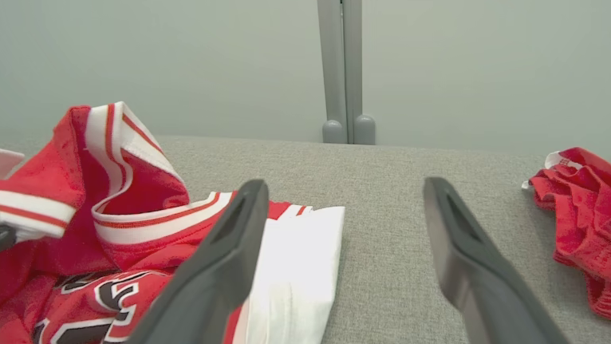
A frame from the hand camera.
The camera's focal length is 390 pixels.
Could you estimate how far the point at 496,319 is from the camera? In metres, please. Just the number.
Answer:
0.066
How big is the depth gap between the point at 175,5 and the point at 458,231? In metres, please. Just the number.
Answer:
0.571
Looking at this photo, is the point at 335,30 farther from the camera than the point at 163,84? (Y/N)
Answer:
N.
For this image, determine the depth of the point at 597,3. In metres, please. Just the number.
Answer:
0.526
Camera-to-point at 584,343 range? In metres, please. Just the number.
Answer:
0.197
